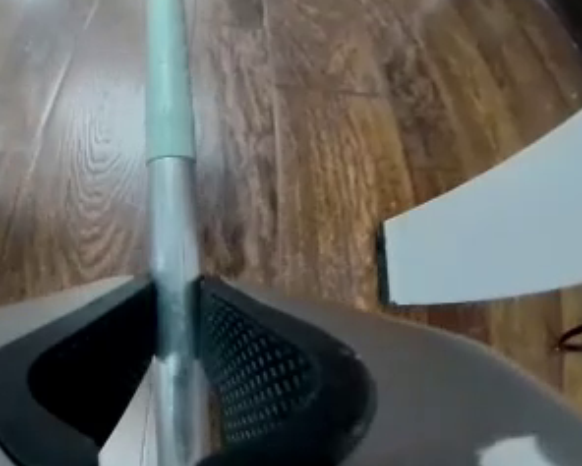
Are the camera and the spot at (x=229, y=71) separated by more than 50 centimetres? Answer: No.
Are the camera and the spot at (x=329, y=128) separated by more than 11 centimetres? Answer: Yes.
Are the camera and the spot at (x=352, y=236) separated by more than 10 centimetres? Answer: Yes.
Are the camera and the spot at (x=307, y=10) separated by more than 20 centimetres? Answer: Yes.
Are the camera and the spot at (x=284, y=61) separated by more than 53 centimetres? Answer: No.
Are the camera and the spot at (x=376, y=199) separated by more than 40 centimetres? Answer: No.
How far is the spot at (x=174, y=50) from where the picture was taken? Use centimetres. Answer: 10.5
